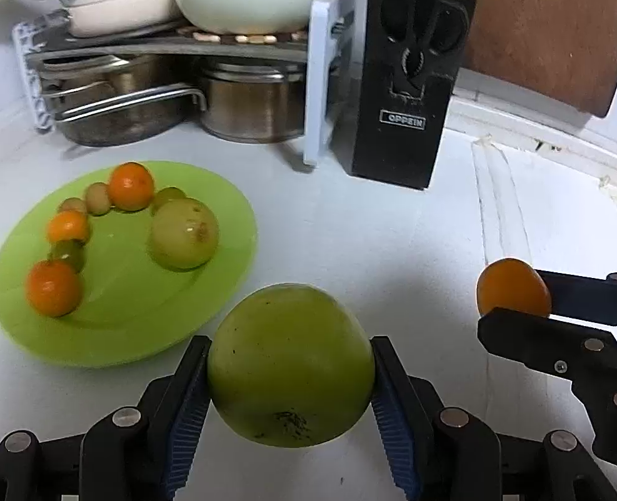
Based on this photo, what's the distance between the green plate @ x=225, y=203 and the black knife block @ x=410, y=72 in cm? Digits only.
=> 19.7
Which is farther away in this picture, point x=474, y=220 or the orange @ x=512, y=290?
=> point x=474, y=220
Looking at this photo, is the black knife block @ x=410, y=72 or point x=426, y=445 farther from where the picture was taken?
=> black knife block @ x=410, y=72
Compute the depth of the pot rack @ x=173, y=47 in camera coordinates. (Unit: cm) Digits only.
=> 30.8
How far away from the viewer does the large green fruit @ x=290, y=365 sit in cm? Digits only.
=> 9.0
